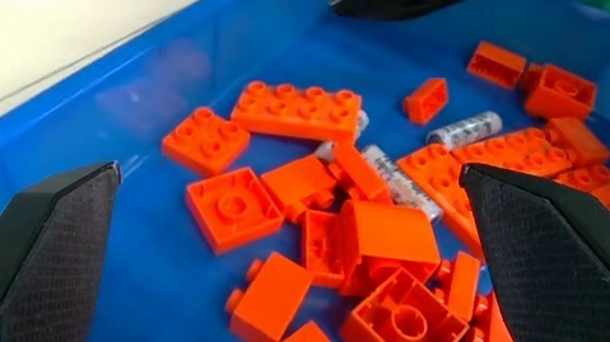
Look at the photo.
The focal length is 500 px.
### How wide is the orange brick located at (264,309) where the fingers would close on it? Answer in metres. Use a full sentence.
The real-world width of the orange brick located at (264,309) is close to 0.019 m.

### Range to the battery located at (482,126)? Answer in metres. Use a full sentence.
The range from the camera to the battery located at (482,126) is 0.268 m.

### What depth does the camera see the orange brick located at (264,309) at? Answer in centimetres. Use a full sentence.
The orange brick located at (264,309) appears at a camera distance of 17.6 cm.

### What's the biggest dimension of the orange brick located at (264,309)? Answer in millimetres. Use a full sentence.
Tip to tip, the orange brick located at (264,309) measures about 33 mm.

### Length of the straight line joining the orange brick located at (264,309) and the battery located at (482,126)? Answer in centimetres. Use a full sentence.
The vector from the orange brick located at (264,309) to the battery located at (482,126) has a length of 16.7 cm.

